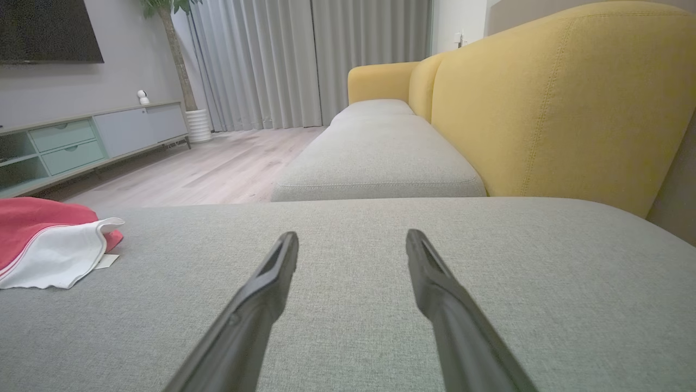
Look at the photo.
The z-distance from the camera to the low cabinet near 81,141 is 180 cm.
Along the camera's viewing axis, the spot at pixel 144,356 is 21 cm out.
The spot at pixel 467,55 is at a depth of 95 cm.
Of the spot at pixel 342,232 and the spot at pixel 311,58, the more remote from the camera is the spot at pixel 311,58.
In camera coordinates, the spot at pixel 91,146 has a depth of 187 cm.
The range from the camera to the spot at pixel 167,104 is 257 cm.
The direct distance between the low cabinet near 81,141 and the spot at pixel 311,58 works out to 260 cm.
